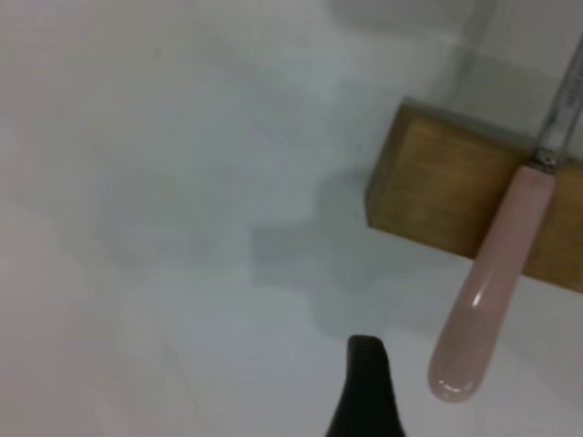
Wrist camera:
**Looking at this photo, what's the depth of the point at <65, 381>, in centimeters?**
Approximately 20.6cm.

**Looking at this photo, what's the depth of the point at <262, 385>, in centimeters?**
Approximately 19.9cm.

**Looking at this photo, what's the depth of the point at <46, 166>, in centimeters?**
Approximately 18.1cm.

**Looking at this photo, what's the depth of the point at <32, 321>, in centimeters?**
Approximately 19.9cm.

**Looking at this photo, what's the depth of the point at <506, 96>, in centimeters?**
Approximately 16.2cm.

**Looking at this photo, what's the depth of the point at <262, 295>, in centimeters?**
Approximately 18.8cm.

